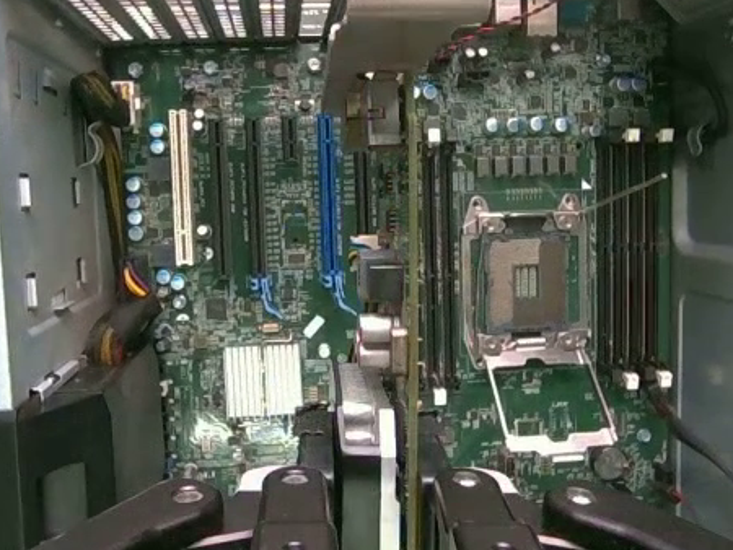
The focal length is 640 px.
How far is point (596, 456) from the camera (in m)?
0.388
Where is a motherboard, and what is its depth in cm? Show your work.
Position in the image: (256, 209)
Edge pixels: (136, 262), (667, 247)
Span in the image = √((667 - 136)² + (262 - 247)²) = 531 px
Actual span ≈ 31.1 cm
Distance from the camera = focal length · actual span / span in the image = 640 · 31.1 / 531 = 37.5 cm
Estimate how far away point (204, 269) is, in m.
0.366
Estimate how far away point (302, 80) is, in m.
0.366
